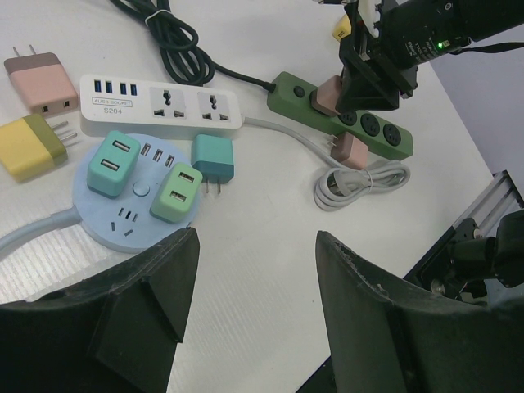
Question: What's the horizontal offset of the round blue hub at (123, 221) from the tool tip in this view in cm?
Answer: left by 11.7 cm

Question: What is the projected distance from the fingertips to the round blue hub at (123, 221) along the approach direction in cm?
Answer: 7.2 cm

